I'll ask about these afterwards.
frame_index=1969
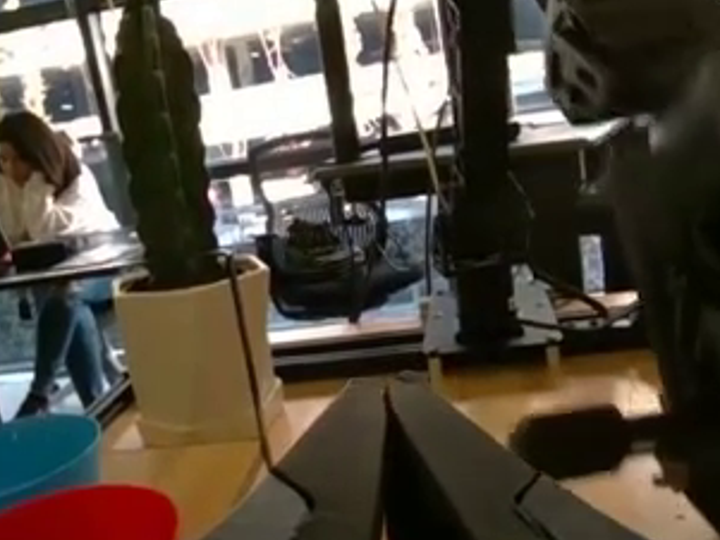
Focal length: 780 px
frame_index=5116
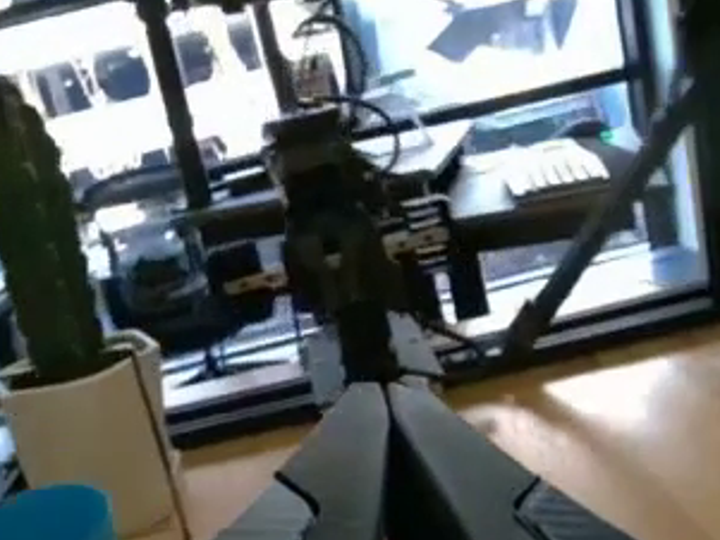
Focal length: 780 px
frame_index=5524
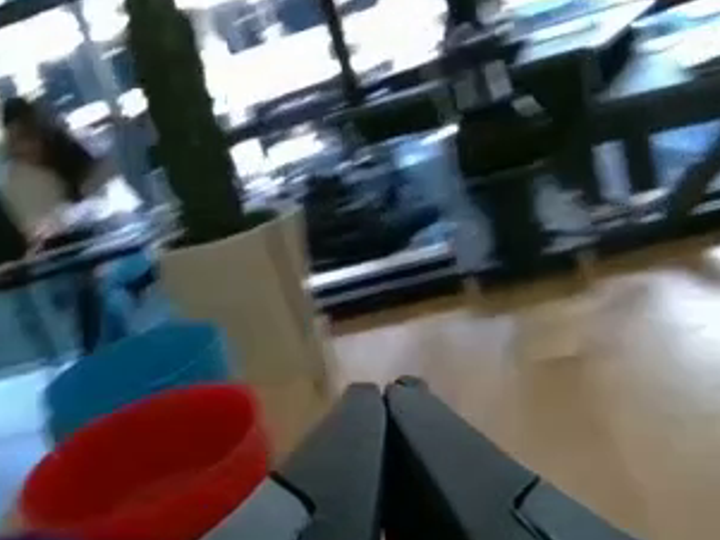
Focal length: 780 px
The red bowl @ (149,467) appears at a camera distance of 40.7 cm.
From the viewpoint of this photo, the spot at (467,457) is 7.9 cm away.
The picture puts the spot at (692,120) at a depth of 113.6 cm.
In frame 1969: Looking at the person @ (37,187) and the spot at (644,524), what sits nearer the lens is the spot at (644,524).
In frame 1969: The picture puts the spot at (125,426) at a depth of 68.8 cm.
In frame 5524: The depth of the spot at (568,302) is 68.7 cm.
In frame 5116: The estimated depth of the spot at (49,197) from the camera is 58.4 cm.
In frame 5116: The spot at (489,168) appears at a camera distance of 154.3 cm.
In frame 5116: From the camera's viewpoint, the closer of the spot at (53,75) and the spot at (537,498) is the spot at (537,498).
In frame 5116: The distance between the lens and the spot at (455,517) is 6.7 cm.
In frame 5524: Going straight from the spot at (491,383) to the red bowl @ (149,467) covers 27.3 cm.
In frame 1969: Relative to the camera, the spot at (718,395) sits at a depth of 30.7 cm.
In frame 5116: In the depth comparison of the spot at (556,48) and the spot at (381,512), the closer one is the spot at (381,512).
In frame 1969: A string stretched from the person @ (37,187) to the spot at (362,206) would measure 159.3 cm.
